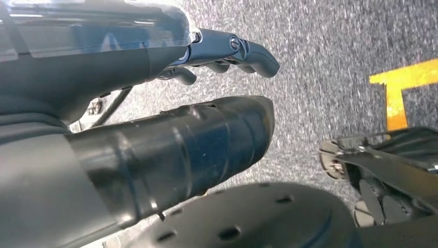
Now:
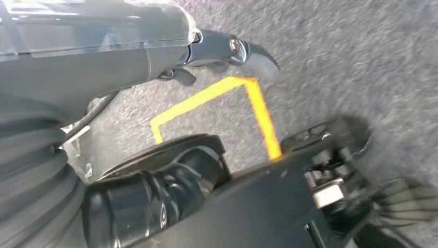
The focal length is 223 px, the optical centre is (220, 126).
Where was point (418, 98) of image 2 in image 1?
out of view
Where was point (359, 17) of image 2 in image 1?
out of view
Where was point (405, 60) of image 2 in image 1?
out of view
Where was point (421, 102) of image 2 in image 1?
out of view
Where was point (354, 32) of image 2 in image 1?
out of view
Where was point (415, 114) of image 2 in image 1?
out of view
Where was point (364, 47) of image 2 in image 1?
out of view
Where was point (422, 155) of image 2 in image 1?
out of view
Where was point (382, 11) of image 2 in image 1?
out of view
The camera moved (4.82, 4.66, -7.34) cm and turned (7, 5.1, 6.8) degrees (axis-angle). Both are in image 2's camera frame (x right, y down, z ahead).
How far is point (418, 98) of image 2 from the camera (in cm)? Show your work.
Same point in image 1: out of view, so can't triangulate
Estimated depth ≈ 37.3 cm
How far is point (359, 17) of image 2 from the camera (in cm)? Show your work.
Same point in image 1: out of view, so can't triangulate
Estimated depth ≈ 40.4 cm
